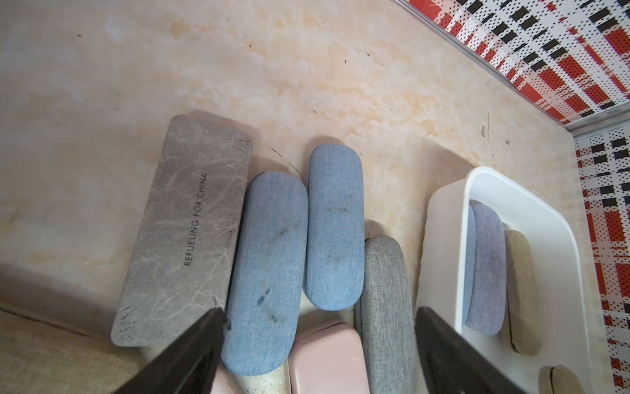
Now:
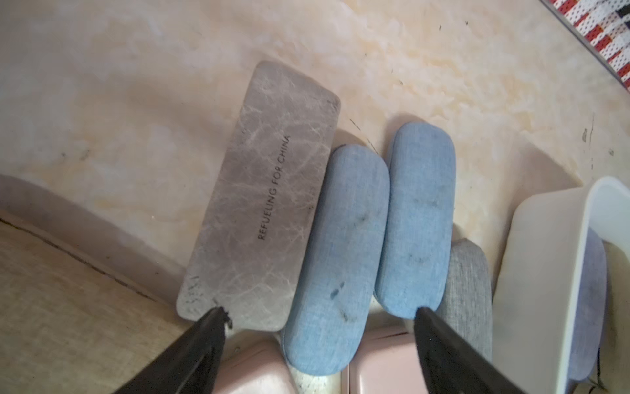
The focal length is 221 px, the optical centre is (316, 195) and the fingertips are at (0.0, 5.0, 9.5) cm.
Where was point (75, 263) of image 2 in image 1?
[8, 316]
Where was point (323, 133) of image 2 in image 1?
[238, 167]
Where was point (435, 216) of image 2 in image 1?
[347, 219]
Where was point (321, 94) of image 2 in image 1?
[233, 135]
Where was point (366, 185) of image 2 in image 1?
[282, 203]
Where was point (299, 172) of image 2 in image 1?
[218, 202]
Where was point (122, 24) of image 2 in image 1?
[43, 97]
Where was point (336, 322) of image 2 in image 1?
[265, 324]
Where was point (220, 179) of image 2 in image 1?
[144, 220]
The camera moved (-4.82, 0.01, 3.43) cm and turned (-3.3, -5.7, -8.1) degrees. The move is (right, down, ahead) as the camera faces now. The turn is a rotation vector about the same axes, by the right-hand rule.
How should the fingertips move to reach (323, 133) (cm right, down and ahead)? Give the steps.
Same point in image 1: (238, 167)
Lens distortion: small
Without the rotation = (238, 167) rotated by (3.3, 5.7, 8.1) degrees = (267, 146)
Parallax in x = 267 - 323 = -56 px
Pixels from centre = 267 - 316 = -49 px
Depth = (focal length × move right - pixels from centre × move ahead) / parallax = (221 × (-4.82) - (-49) × 3.43) / (-56) = (-1065.22 - (-168.07)) / (-56) = -897.15 / (-56) = 16.0 cm
Right of the camera ≈ 0.5 cm
Down from the camera ≈ -4.2 cm
From the fingertips = (right, down, depth) - fingertips = (0.5, -4.2, 16.0) - (0.0, 5.0, 9.5) = (0.5, -9.2, 6.5) cm
If I closed now, would that point be between the fingertips? no
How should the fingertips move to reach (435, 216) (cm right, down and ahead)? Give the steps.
Same point in image 1: (347, 219)
Lens distortion: small
Without the rotation = (347, 219) rotated by (3.3, 5.7, 8.1) degrees = (367, 212)
Parallax in x = 367 - 435 = -68 px
Pixels from centre = 367 - 316 = 51 px
Depth = (focal length × move right - pixels from centre × move ahead) / parallax = (221 × (-4.82) - 51 × 3.43) / (-68) = (-1065.22 - 174.93) / (-68) = -1240.15 / (-68) = 18.2 cm
Right of the camera = (x - centre x) × depth / focal length = (435 - 316) × 18.2 / 221 = 9.8 cm
Down from the camera = (y - centre y) × depth / focal length = (216 - 195) × 18.2 / 221 = 1.7 cm
From the fingertips = (right, down, depth) - fingertips = (9.8, 1.7, 18.2) - (0.0, 5.0, 9.5) = (9.8, -3.3, 8.7) cm
If I closed now, would that point be between the fingertips? no
